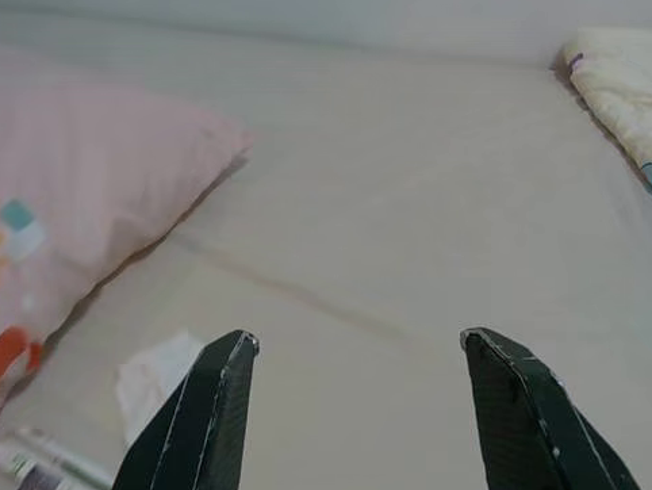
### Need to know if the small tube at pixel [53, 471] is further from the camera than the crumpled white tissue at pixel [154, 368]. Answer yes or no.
no

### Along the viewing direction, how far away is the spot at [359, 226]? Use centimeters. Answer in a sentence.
From the lens, the spot at [359, 226] is about 60.2 cm away.

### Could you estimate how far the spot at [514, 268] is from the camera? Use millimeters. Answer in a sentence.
Relative to the camera, the spot at [514, 268] sits at a depth of 583 mm.

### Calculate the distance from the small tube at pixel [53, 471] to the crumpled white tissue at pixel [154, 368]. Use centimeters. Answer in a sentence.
The segment joining the small tube at pixel [53, 471] and the crumpled white tissue at pixel [154, 368] has a length of 10.3 cm.

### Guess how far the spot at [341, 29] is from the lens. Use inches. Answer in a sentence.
The range from the camera to the spot at [341, 29] is 36.5 in.

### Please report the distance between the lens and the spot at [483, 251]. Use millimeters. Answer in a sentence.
The spot at [483, 251] is at a depth of 599 mm.

